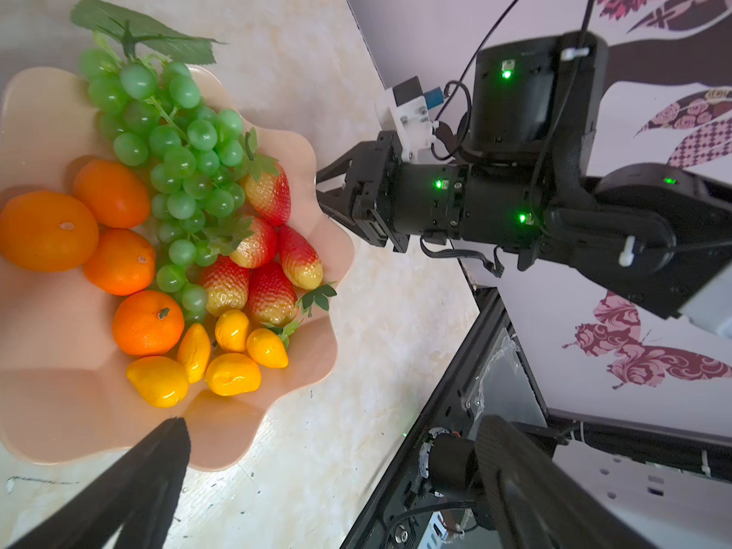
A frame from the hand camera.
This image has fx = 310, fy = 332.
* **the strawberries located at (266, 289) L/R of the jaws:** left
* **finger-to-bowl located at (29, 333) gap (centimeters):** 19.3
* **tool tip to the strawberries located at (266, 289) along axis (centimeters):** 15.4
